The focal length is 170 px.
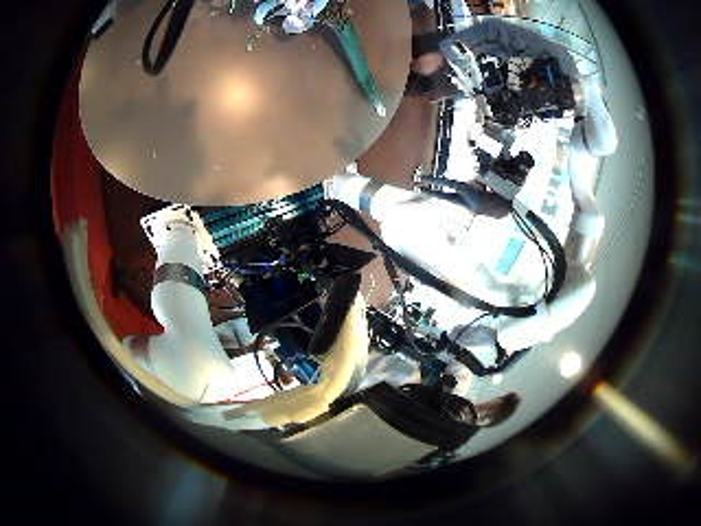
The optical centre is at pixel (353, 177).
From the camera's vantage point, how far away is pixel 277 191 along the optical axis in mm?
306

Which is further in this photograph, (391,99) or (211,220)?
(391,99)

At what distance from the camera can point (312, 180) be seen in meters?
0.356

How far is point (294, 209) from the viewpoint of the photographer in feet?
1.417

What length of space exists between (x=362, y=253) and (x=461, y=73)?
487mm

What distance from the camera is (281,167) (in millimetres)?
300

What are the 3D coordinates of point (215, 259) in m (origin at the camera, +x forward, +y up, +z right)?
(0.290, -0.192, -0.323)

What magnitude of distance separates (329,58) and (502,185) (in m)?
0.375

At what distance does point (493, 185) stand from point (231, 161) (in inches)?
15.55

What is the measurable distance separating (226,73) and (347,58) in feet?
0.803

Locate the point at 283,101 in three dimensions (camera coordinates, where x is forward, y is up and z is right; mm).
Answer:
(264, 135, -123)

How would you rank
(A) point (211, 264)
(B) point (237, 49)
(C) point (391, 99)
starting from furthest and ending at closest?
(C) point (391, 99) → (A) point (211, 264) → (B) point (237, 49)

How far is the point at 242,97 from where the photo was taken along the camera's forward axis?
0.215 metres

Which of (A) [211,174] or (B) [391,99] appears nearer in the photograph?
(A) [211,174]

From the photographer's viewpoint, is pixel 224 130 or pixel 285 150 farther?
pixel 285 150

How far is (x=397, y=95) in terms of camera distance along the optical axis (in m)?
0.471

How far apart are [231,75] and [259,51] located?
6.2 cm

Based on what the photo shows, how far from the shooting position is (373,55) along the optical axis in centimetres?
36.1

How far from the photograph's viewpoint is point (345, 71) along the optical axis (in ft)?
1.068

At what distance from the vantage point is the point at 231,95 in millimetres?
201

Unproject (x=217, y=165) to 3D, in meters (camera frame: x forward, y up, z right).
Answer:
(0.218, 0.020, -0.217)

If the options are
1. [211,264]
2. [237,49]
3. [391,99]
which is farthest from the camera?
[391,99]

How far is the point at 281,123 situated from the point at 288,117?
0.017 meters
